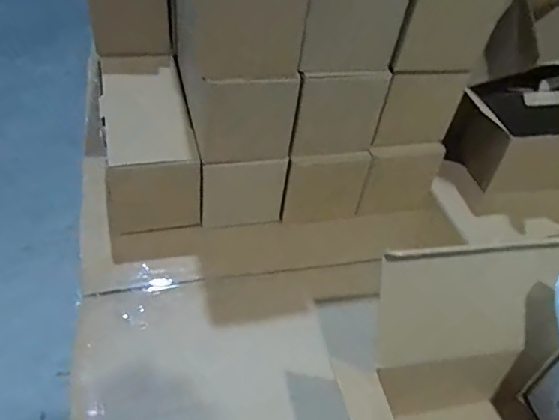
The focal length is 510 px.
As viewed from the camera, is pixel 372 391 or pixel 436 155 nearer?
pixel 372 391

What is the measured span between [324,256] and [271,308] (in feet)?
0.498

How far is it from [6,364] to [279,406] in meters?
1.112

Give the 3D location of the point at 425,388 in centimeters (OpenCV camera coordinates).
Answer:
(11.1, 13.6, 38.9)

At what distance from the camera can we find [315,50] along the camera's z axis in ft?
1.516

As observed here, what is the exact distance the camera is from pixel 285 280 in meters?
0.540

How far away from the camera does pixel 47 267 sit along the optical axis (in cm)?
145.3

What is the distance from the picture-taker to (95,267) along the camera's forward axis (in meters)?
0.545

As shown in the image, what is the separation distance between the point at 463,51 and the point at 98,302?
0.434 meters

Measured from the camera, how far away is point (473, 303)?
54.4 centimetres

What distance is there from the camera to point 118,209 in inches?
21.19

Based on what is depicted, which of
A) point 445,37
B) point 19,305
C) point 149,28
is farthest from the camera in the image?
point 19,305

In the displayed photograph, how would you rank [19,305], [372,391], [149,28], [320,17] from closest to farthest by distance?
1. [372,391]
2. [320,17]
3. [149,28]
4. [19,305]

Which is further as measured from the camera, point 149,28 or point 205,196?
point 149,28

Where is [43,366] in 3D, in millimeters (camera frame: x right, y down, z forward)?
(-592, 391, 1276)

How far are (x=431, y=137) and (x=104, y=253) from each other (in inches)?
15.11

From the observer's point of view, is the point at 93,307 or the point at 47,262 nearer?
the point at 93,307

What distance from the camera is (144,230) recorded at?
0.568 metres

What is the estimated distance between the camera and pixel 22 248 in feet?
4.866

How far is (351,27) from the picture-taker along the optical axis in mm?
454

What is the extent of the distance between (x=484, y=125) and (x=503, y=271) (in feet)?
0.761

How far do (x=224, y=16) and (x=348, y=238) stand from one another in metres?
0.316

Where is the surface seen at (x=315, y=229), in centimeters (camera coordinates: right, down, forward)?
(4.4, 2.4, 62.1)
